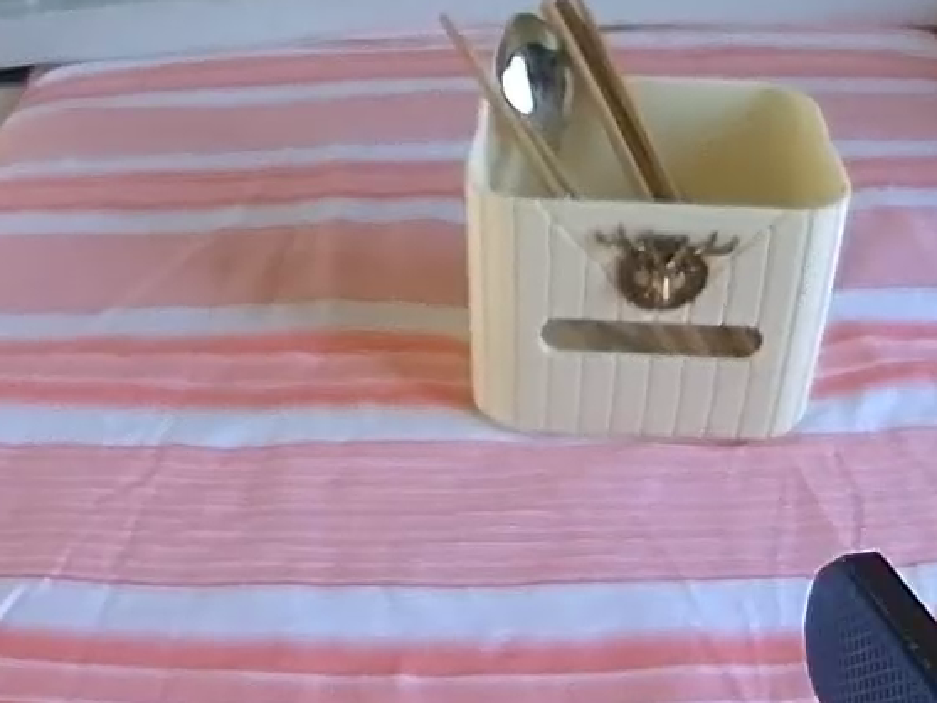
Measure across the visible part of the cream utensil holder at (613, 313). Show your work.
Physical size ~ 15.6 cm
Opposite edges: (467, 253), (836, 263)
Size in pixels = sqrt((836 - 467)**2 + (263 - 253)**2) = 369 px
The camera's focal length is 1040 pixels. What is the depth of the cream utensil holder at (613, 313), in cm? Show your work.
Depth = focal length * physical size / size in pixels = 1040 * 15.6 / 369 = 44.0 cm
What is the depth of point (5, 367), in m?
0.538
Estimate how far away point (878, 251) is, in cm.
56.4
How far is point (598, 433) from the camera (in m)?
0.465
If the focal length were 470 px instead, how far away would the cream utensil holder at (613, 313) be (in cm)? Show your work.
Depth = focal length * physical size / size in pixels = 470 * 15.6 / 369 = 19.9 cm
